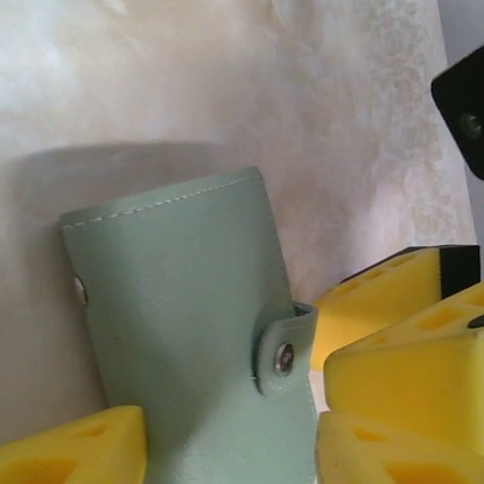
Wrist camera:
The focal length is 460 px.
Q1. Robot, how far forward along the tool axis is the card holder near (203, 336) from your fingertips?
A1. 1.8 centimeters.

